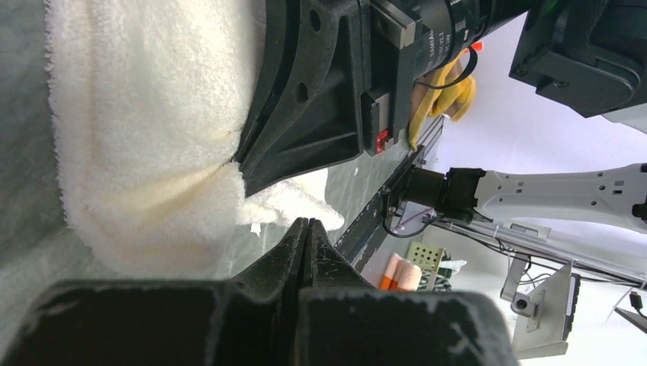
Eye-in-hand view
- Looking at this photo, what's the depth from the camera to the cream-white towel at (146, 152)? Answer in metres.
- The cream-white towel at (146, 152) sits about 0.129 metres away.
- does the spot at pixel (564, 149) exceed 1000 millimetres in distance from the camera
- No
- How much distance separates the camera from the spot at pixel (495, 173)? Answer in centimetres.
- Around 47.8 centimetres.
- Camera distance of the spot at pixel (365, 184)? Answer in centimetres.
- I'd estimate 42.9 centimetres.
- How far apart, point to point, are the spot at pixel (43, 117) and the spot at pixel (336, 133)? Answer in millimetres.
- Straight line: 124 millimetres.
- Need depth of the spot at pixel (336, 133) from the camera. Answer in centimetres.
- About 17.9 centimetres from the camera.
